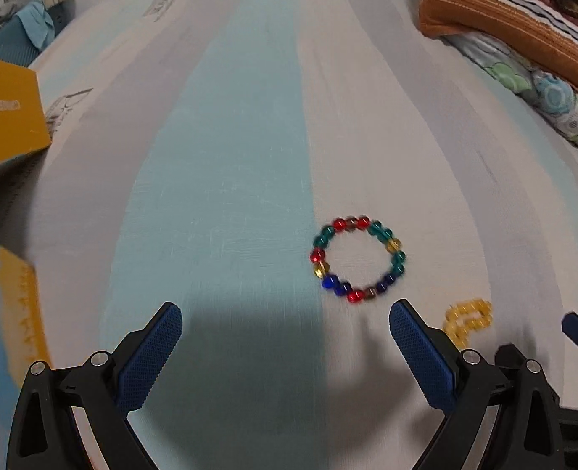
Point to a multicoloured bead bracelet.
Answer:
[357,259]

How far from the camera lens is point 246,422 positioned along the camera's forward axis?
12.0cm

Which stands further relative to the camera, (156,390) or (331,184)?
(331,184)

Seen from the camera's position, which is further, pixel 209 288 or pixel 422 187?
pixel 422 187

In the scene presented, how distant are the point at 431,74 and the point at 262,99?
1.053ft

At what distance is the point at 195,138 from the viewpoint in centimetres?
21.4

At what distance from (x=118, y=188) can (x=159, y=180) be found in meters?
0.040

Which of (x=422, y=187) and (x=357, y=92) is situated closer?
(x=422, y=187)

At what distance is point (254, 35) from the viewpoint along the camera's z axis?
337 millimetres

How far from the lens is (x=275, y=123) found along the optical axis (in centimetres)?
22.8

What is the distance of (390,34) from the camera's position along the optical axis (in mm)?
405

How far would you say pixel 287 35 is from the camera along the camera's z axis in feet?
1.121

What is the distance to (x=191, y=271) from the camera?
15.8 centimetres

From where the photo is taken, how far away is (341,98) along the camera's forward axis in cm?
25.9

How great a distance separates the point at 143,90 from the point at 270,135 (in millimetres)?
198

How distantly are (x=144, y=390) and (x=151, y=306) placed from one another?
3.44 inches

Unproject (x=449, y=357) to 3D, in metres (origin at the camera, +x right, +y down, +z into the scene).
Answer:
(0.053, 0.040, 0.065)

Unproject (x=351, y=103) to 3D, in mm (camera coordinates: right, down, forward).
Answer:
(70, -145, 256)
